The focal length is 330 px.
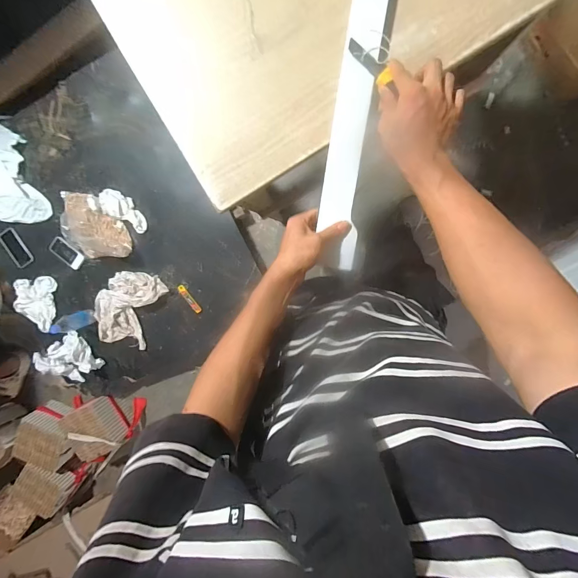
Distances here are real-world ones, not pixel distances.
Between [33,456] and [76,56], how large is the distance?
1.60 m

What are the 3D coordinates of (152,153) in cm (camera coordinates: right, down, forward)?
(-53.8, -53.4, 130.3)

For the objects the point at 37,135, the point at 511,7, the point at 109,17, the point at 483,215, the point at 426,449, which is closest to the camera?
the point at 426,449

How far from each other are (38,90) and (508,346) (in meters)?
1.74

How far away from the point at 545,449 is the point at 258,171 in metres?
0.46

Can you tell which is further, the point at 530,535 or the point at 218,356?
the point at 218,356

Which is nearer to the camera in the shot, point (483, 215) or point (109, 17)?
point (483, 215)

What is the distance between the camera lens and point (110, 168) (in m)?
1.33

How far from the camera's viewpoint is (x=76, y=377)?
4.754 ft

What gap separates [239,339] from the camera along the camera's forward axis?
42.7cm

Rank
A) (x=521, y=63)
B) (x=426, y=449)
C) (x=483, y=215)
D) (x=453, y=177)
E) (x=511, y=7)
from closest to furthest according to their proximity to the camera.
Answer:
(x=426, y=449)
(x=483, y=215)
(x=453, y=177)
(x=511, y=7)
(x=521, y=63)

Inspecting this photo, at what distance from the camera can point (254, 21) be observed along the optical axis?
475mm

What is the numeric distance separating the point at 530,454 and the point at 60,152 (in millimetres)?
1678

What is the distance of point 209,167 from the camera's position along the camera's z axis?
516 mm

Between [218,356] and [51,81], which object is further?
[51,81]

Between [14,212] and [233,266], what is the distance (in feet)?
2.95

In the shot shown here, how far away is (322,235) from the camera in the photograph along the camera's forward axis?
46.4 cm

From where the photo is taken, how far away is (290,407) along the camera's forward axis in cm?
32.6

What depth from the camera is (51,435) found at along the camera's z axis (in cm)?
136.8

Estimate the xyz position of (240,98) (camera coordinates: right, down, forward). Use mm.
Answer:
(-74, -288, 499)

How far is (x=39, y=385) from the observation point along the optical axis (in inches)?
57.93

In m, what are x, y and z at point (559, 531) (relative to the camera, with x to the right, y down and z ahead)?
(0.140, 0.125, 0.171)

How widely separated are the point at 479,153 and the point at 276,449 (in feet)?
4.50
